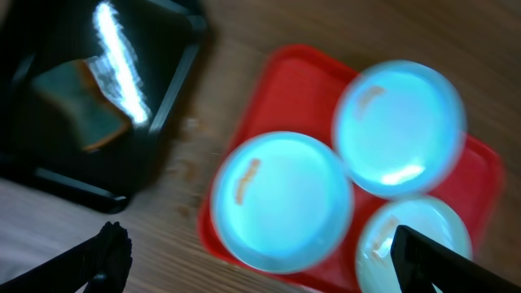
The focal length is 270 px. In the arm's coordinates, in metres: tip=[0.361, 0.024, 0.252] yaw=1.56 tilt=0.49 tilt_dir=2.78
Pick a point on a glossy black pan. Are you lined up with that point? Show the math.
Glossy black pan: at (49, 155)
Spot straight below the gripper: (224, 173)
Gap right in the image ≈ -0.209 m
Gap up in the image ≈ 0.023 m
Image right, in the arm's axes = (cos(yaw), sin(yaw)) = (cos(1.56), sin(1.56)) = (0.011, 1.000)
Image up, in the arm's axes = (-sin(yaw), cos(yaw)) = (-1.000, 0.011)
Move = gap right × image right + gap up × image up = -0.209 × (0.011, 1.000) + 0.023 × (-1.000, 0.011) = (-0.025, -0.209) m
New position = tip + move = (0.361, 0.024) + (-0.025, -0.209) = (0.336, -0.185) m
Length of the move = √((-0.025)² + (-0.209)²) = 0.210 m
Lined up (within 0.02 m)? 0.210 ≥ 0.02, so no
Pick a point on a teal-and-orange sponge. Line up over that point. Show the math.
Teal-and-orange sponge: at (77, 101)
Spot straight below the gripper: (224, 173)
Gap right in the image ≈ -0.177 m
Gap up in the image ≈ 0.087 m
Image right, in the arm's axes = (cos(yaw), sin(yaw)) = (cos(1.56), sin(1.56)) = (0.011, 1.000)
Image up, in the arm's axes = (-sin(yaw), cos(yaw)) = (-1.000, 0.011)
Move = gap right × image right + gap up × image up = -0.177 × (0.011, 1.000) + 0.087 × (-1.000, 0.011) = (-0.089, -0.176) m
New position = tip + move = (0.361, 0.024) + (-0.089, -0.176) = (0.272, -0.152) m
Length of the move = √((-0.089)² + (-0.176)²) = 0.197 m
Lined up before moving (within 0.02 m)? 0.197 ≥ 0.02, so no
